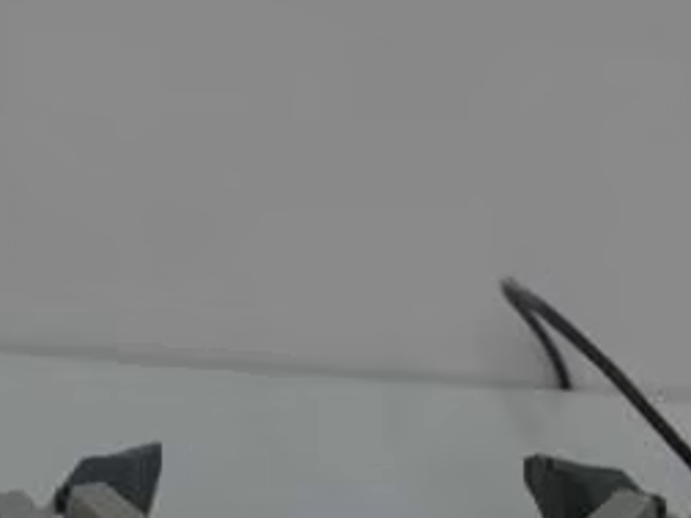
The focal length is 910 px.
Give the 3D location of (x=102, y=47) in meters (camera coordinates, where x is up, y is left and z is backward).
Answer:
(0.118, 0.137, -0.498)

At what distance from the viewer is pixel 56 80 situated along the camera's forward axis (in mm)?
501

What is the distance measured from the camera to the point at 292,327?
1.900 feet

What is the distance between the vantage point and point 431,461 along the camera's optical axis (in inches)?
20.20

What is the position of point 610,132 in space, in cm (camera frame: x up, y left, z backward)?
(7.7, -16.0, -55.7)

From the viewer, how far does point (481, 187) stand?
0.560 metres

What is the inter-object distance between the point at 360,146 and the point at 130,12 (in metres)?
0.153

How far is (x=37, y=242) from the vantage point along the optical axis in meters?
0.534

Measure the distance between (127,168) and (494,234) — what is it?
0.230 metres

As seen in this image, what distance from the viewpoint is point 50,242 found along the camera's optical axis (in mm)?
535

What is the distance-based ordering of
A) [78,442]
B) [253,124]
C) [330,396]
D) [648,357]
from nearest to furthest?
[78,442], [253,124], [330,396], [648,357]

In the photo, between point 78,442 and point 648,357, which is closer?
point 78,442

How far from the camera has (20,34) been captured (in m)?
0.489

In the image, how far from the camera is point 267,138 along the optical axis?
0.530 metres

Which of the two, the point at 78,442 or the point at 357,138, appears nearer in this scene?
the point at 78,442

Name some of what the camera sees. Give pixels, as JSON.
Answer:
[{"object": "cord", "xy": [626, 398]}]

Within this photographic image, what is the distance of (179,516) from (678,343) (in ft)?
1.201

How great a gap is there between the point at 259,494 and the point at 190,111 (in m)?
0.219
